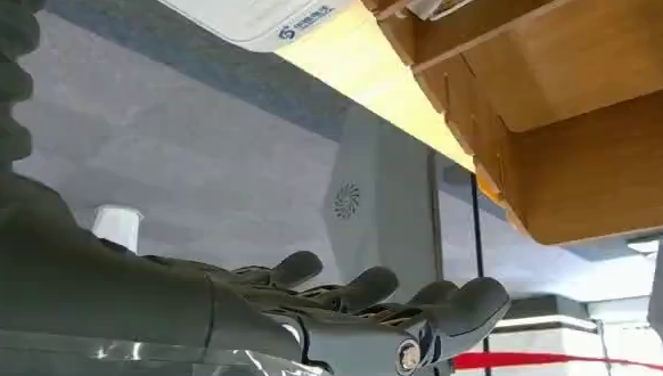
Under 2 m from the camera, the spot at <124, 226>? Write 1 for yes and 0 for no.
0

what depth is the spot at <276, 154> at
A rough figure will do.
About 2.0 m

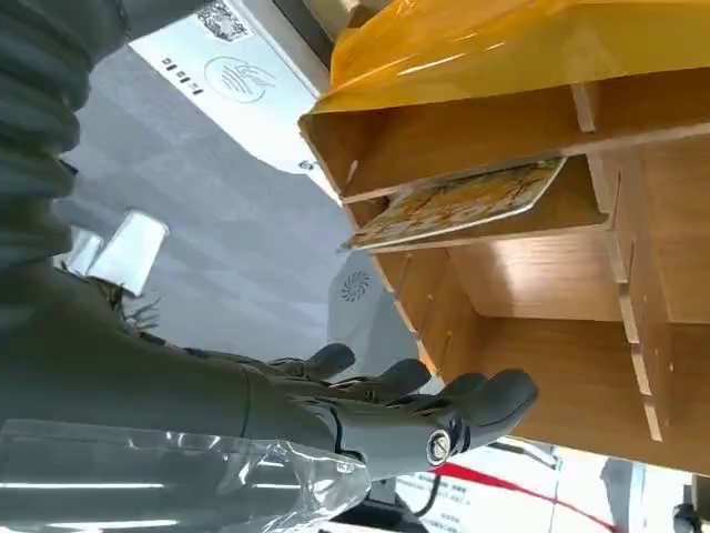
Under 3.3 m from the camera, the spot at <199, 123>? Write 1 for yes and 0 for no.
1

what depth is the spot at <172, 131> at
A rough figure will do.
About 1.8 m

